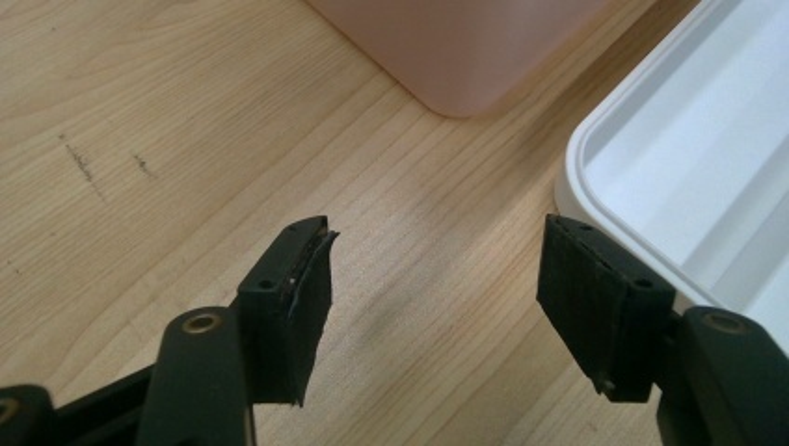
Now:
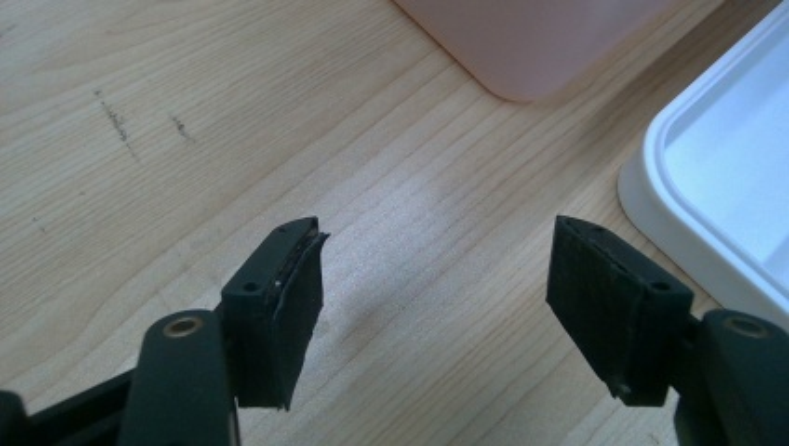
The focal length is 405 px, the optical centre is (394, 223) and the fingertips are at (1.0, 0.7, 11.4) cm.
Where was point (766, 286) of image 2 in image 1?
[686, 288]
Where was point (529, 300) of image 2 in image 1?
[476, 303]
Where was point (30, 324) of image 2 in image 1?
[11, 361]
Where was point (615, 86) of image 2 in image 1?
[550, 95]
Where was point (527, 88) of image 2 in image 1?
[466, 102]
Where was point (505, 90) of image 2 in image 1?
[445, 106]
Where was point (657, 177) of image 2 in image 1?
[578, 186]
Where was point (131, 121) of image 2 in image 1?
[95, 162]
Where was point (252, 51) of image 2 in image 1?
[206, 86]
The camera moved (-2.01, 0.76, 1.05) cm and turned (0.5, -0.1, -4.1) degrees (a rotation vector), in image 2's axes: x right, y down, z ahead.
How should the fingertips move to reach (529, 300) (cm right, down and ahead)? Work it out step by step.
Match in image 1: (476, 303)
Lens distortion: small
With the camera's turn undone = (476, 303) rotated by (-0.5, 0.1, 4.1) degrees = (471, 312)
Parallax in x = 471 - 529 = -58 px
Pixels from centre = 471 - 394 = 77 px
Depth = (focal length * move right - pixels from centre * move ahead) / parallax = (405 * (-2.01) - 77 * 1.05) / (-58) = (-814.05 - 80.85) / (-58) = -894.9 / (-58) = 15.4 cm
Right of the camera = (x - centre x) * depth / focal length = (529 - 394) * 15.4 / 405 = 5.1 cm
Down from the camera = (y - centre y) * depth / focal length = (300 - 223) * 15.4 / 405 = 2.9 cm
From the fingertips = (right, down, depth) - fingertips = (5.1, 2.9, 15.4) - (1.0, 0.7, 11.4) = (4.1, 2.2, 4.0) cm
Between the fingers? no
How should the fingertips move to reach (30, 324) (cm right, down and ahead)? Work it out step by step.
Match in image 1: (11, 361)
Lens distortion: small
With the camera's turn undone = (11, 361) rotated by (-0.5, 0.1, 4.1) degrees = (2, 337)
Parallax in x = 2 - 30 = -28 px
Pixels from centre = 2 - 394 = -392 px
Depth = (focal length * move right - pixels from centre * move ahead) / parallax = (405 * (-2.01) - (-392) * 1.05) / (-28) = (-814.05 - (-411.6)) / (-28) = -402.45 / (-28) = 14.4 cm
Right of the camera: about -13.1 cm
Down from the camera: about 3.6 cm
From the fingertips = (right, down, depth) - fingertips = (-13.1, 3.6, 14.4) - (1.0, 0.7, 11.4) = (-14.1, 2.9, 3.0) cm
Between the fingers? no
